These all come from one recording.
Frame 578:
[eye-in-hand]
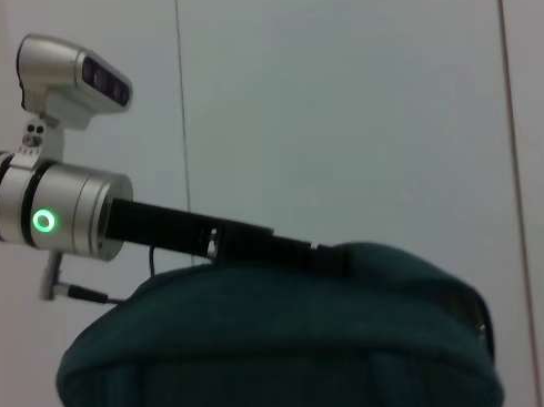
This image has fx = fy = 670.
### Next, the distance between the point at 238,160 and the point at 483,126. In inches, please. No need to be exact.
11 inches

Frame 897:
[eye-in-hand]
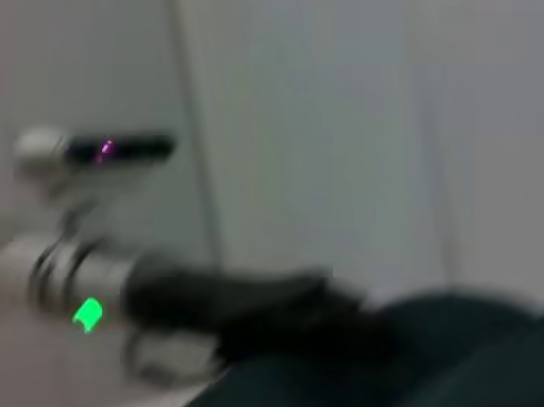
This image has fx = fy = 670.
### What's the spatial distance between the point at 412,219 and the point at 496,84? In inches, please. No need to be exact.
8 inches

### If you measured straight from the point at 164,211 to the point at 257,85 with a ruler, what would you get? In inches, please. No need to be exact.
17 inches

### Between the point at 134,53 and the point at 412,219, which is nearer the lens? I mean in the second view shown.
the point at 412,219

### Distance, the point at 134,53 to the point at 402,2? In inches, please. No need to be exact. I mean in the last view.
30 inches

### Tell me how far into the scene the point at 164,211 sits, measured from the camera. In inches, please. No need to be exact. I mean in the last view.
53 inches

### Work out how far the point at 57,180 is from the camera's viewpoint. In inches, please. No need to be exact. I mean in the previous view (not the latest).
16 inches

